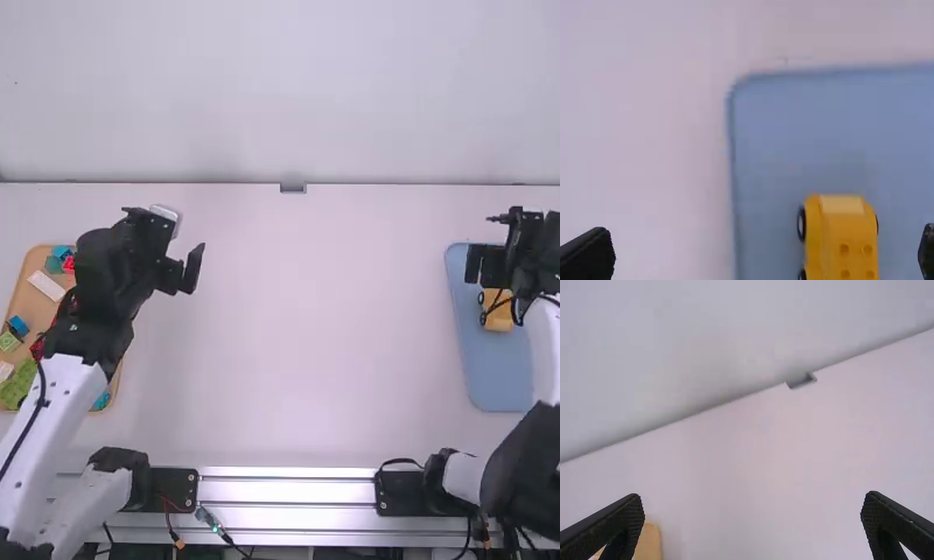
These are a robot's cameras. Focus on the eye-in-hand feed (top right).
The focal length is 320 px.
1. Give me the range from the camera to the surface at [638, 150].
Options: 127.1 cm | 28.4 cm | 60.1 cm
28.4 cm
2. Depth-wise, which is further back, the yellow taxi near [836, 257] or the blue tray near [778, 149]?
Options: the blue tray | the yellow taxi
the blue tray
3. How much distance lies between the yellow taxi near [836, 257] and the blue tray near [778, 149], point to point?
Options: 6.6 cm | 11.0 cm | 2.3 cm | 3.9 cm
11.0 cm
4. How far into the scene is the surface at [909, 220], counting from the camera?
Options: 50.1 cm | 26.3 cm
26.3 cm
5. How far from the camera would you say the surface at [820, 38] is?
Options: 21.6 cm | 30.5 cm
30.5 cm
6. Camera-to-surface at [586, 184] range?
Options: 27.9 cm | 42.9 cm
27.9 cm
7. What is the depth value of the surface at [665, 165]?
Options: 14.9 cm | 28.1 cm
28.1 cm
